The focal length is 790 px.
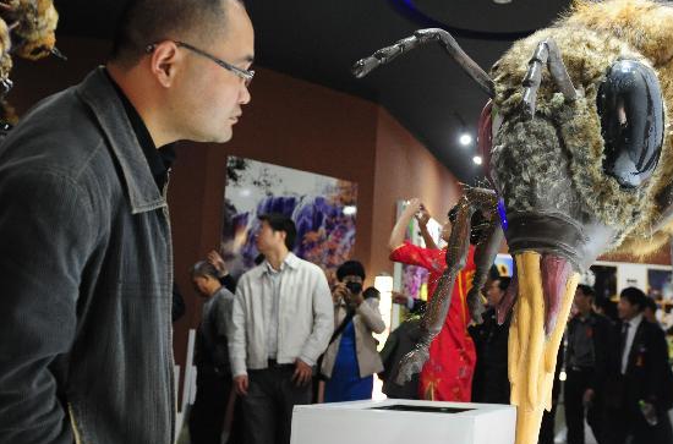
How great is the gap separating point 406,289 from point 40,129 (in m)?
9.15

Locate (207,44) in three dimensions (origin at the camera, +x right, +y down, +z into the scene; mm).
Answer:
(-227, -316, 1439)

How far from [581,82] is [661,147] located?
17 centimetres

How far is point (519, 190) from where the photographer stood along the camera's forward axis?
116 cm

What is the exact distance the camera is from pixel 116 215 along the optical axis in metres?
1.32

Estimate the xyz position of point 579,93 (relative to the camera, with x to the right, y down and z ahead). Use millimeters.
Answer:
(374, -199, 1191)

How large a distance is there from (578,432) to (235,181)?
14.5 ft

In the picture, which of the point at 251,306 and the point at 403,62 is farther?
the point at 403,62

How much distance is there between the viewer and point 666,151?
4.48ft

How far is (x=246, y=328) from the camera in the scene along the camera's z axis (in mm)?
4556

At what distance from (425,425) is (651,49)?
970mm

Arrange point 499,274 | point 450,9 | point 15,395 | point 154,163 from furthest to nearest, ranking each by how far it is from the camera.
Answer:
point 450,9, point 499,274, point 154,163, point 15,395

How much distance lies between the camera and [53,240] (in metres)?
1.16

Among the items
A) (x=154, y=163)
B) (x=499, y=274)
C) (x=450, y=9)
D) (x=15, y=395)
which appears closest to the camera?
(x=15, y=395)

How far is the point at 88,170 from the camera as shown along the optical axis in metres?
1.24

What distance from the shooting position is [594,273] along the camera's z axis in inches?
298

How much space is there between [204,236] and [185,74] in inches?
276

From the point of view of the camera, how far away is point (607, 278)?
996cm

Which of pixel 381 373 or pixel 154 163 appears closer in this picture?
pixel 154 163

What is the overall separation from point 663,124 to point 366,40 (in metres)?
7.05

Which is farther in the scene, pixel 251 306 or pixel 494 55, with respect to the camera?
pixel 494 55

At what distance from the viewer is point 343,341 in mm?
4904

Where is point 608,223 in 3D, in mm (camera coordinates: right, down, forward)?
(432, 2, 1217)
